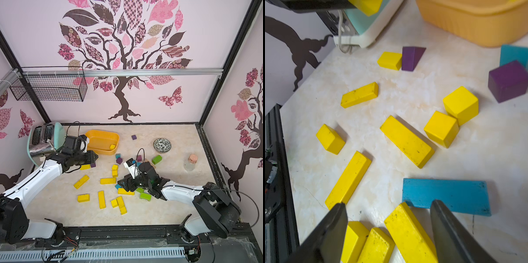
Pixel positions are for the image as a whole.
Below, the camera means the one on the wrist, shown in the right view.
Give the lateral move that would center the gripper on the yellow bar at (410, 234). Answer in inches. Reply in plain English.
Relative to the jaws, the side-to-side position of the yellow bar at (410, 234) is 1 inch right.
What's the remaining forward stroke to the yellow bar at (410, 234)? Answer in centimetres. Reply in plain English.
In the gripper's forward direction, the gap from the tips to the yellow bar at (410, 234) measures 3 centimetres.
